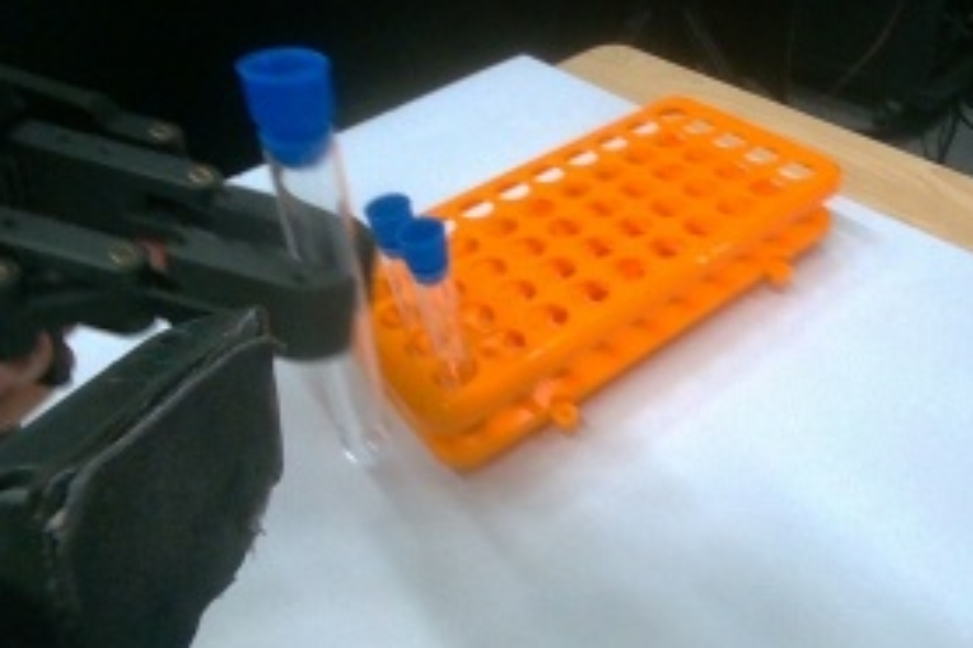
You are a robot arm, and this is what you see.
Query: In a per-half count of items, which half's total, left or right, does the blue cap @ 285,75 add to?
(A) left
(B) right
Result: A
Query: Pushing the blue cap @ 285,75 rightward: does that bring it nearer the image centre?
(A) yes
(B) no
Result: A
